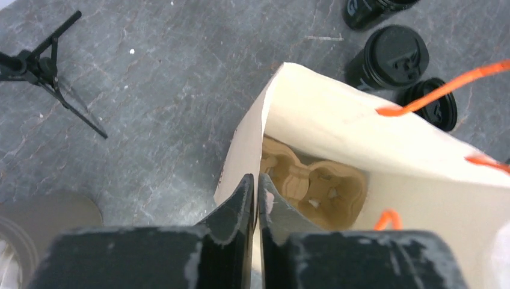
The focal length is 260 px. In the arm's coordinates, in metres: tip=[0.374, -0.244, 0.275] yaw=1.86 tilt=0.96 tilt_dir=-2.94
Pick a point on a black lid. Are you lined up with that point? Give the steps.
Black lid: pixel (399, 50)
Spot straight below the gripper: (235, 168)
Error right in the image ≈ 0.214 m
Error up in the image ≈ 0.159 m
Image right, in the arm's axes = (cos(yaw), sin(yaw)) = (cos(1.86), sin(1.86)) = (-0.285, 0.958)
Image up, in the arm's axes = (-sin(yaw), cos(yaw)) = (-0.958, -0.285)
Move = error right · image right + error up · image up = 0.214 · (-0.285, 0.958) + 0.159 · (-0.958, -0.285) = (-0.213, 0.160) m
Target = tip + move = (0.374, -0.244) + (-0.213, 0.160) = (0.161, -0.084) m
Length of the move = √((-0.213)² + 0.160²) = 0.266 m
Lined up (within 0.02 m)? 0.266 ≥ 0.02, so no
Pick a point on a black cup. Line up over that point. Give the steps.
Black cup: pixel (388, 65)
Spot straight below the gripper: (235, 168)
Error right in the image ≈ 0.197 m
Error up in the image ≈ 0.135 m
Image right, in the arm's axes = (cos(yaw), sin(yaw)) = (cos(1.86), sin(1.86)) = (-0.285, 0.958)
Image up, in the arm's axes = (-sin(yaw), cos(yaw)) = (-0.958, -0.285)
Move = error right · image right + error up · image up = 0.197 · (-0.285, 0.958) + 0.135 · (-0.958, -0.285) = (-0.185, 0.150) m
Target = tip + move = (0.374, -0.244) + (-0.185, 0.150) = (0.189, -0.094) m
Length of the move = √((-0.185)² + 0.150²) = 0.238 m
Lined up to begin with (within 0.02 m)? 0.238 ≥ 0.02, so no
